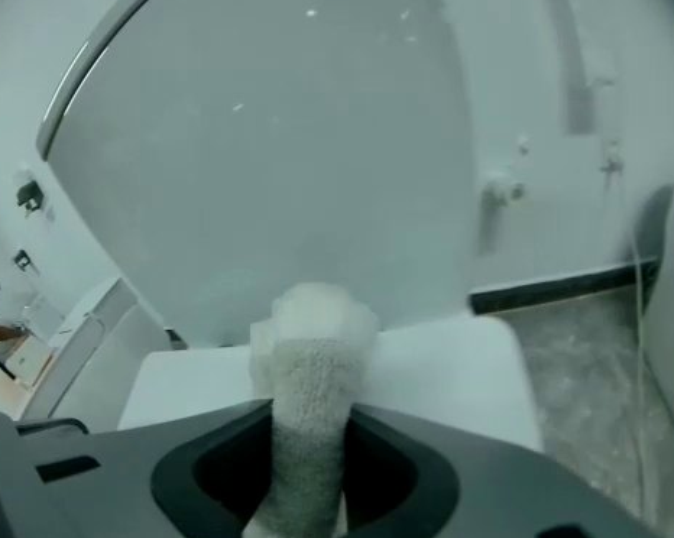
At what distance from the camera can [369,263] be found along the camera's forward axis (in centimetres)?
15.8

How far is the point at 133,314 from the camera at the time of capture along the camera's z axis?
0.393 m

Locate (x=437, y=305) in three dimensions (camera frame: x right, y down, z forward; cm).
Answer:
(8.4, 2.9, 17.7)

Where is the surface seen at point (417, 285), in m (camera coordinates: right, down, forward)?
(0.062, 0.012, 0.167)

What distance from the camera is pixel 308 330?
0.089m

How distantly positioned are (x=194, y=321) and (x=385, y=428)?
0.237 meters

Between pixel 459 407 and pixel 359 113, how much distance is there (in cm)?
16.2

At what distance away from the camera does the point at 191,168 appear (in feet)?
0.397

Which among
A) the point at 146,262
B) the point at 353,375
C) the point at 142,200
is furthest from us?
the point at 146,262

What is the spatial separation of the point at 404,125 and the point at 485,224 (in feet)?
1.559

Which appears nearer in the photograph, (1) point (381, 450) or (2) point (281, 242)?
(1) point (381, 450)

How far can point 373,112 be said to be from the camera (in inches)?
4.14

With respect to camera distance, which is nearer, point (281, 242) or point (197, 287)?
point (281, 242)

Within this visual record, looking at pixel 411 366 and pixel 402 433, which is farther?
pixel 411 366

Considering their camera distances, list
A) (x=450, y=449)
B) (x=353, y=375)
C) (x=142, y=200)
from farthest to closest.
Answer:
1. (x=142, y=200)
2. (x=353, y=375)
3. (x=450, y=449)

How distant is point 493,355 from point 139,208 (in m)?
0.275

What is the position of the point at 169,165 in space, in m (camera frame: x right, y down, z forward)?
(-0.110, -0.075, 0.119)

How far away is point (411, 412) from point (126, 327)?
0.602 meters

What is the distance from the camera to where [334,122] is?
10.9cm

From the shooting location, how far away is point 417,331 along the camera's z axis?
13.7 cm

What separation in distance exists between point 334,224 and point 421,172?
2.40 inches

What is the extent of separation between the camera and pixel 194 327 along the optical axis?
222mm

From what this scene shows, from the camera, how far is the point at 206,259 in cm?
16.3
